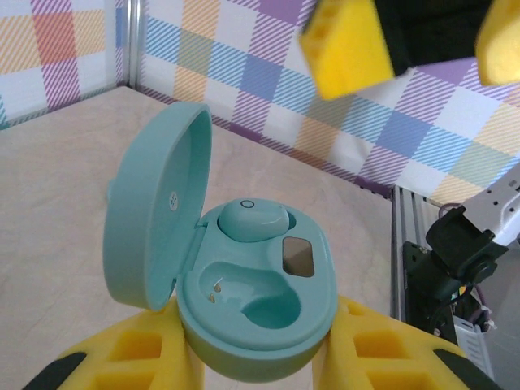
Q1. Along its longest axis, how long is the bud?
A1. 0.8 inches

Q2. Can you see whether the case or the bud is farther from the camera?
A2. the bud

